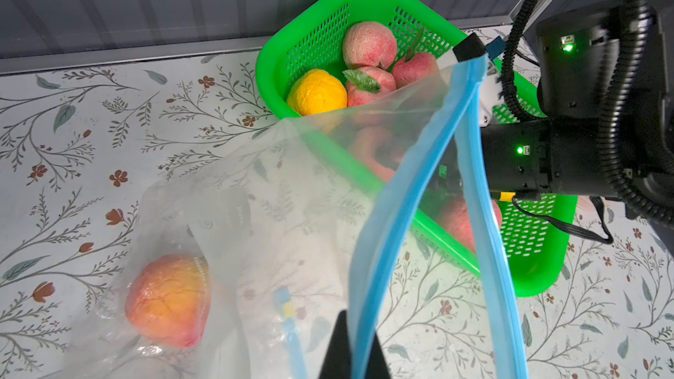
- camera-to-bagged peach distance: 25.6 cm
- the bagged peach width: 6.8 cm
